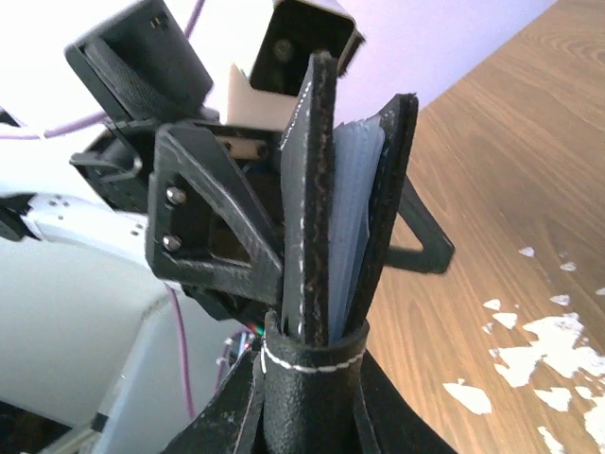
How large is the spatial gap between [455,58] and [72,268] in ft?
3.124

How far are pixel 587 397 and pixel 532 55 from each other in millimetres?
416

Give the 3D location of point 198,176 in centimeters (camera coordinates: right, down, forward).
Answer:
(-3.7, -1.8, 12.8)

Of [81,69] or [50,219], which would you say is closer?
[81,69]

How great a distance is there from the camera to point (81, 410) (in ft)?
4.234

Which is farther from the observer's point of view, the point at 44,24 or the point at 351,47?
the point at 44,24

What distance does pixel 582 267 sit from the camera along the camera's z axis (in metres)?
0.257

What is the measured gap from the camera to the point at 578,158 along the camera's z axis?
31.6 centimetres

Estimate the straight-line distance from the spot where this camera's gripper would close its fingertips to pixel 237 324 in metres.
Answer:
0.500

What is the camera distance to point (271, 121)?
185mm

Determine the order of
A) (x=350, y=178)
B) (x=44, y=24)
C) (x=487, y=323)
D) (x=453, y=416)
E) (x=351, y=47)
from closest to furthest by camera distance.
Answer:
(x=350, y=178)
(x=351, y=47)
(x=453, y=416)
(x=487, y=323)
(x=44, y=24)

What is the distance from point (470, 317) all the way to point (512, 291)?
0.038 metres

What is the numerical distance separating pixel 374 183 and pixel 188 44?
0.199m

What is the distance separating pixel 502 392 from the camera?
24.5cm

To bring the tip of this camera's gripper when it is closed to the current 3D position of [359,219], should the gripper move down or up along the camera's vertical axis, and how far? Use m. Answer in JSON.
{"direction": "up", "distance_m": 0.034}

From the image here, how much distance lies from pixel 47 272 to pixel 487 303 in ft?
3.303

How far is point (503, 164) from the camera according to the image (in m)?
0.376

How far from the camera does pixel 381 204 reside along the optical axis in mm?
63

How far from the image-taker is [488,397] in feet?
0.817

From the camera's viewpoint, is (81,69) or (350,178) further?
(81,69)

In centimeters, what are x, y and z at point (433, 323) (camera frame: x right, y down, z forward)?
(11.2, 8.1, 31.8)

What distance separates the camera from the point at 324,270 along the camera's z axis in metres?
0.058

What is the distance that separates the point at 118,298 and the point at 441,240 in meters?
0.992

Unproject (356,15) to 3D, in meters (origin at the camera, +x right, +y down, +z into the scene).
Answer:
(0.079, -0.317, 0.546)

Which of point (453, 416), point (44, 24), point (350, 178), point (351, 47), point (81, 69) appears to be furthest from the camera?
point (44, 24)

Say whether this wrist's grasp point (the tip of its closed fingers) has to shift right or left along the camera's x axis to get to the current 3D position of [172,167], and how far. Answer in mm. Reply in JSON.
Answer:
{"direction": "left", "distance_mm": 49}

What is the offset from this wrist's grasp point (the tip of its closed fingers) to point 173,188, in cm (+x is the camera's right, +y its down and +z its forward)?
(-5.0, -4.8, 4.5)
